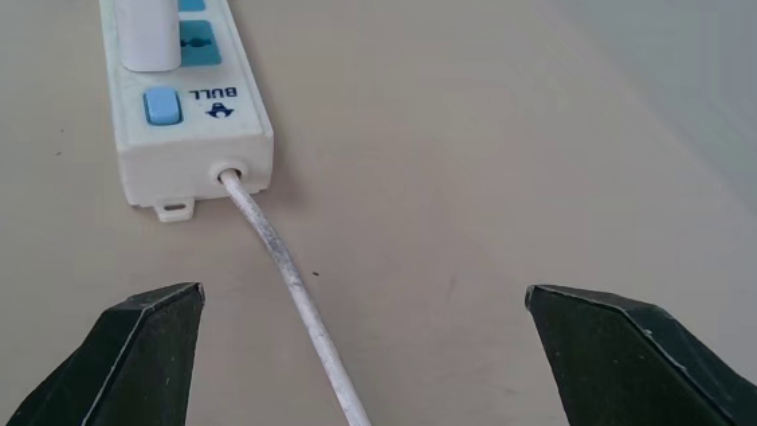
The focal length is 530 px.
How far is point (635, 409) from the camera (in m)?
0.071
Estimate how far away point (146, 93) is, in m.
0.198
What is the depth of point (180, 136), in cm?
19.2
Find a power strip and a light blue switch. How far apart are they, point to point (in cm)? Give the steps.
Power strip: at (189, 121), depth ≈ 19.7 cm
Light blue switch: at (160, 100), depth ≈ 19.7 cm
Offset in the image plane ≈ 1.4 cm
Depth offset = 19.7 − 19.7 = 0.0 cm
Total distance = √(offset in the image plane² + depth offset²) = √(1.4² + 0.0²) = 1.4 cm
